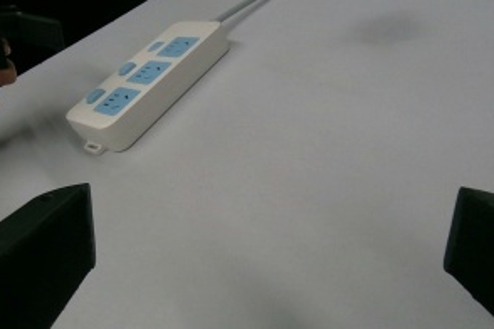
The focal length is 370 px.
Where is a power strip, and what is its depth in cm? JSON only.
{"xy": [123, 104], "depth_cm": 30.2}
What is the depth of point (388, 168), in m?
0.206
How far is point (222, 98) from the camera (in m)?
0.313
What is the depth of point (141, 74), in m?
0.328
